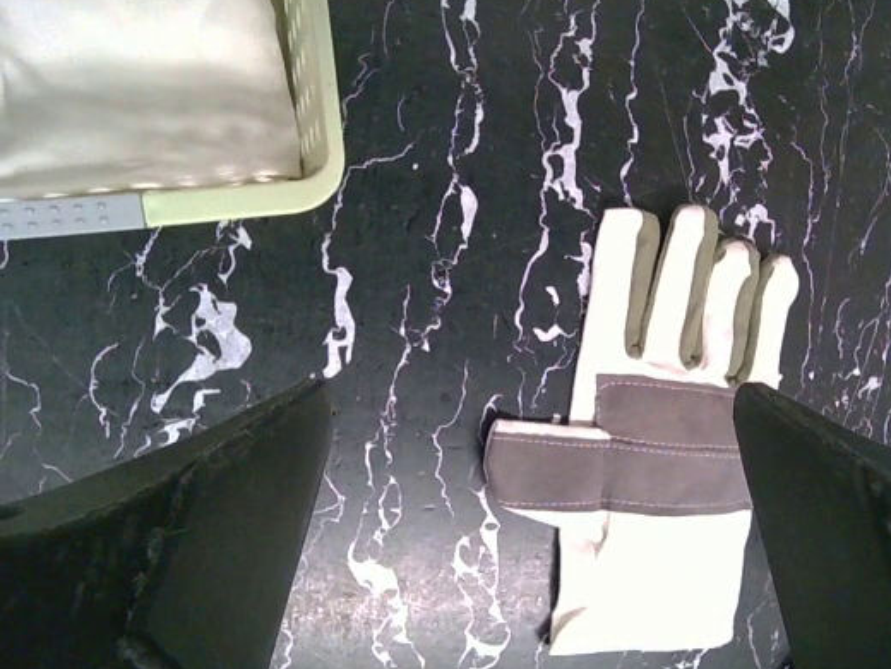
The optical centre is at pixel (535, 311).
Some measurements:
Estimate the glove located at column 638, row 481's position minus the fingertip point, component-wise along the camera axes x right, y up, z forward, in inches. (2.3, -2.9, 8.7)
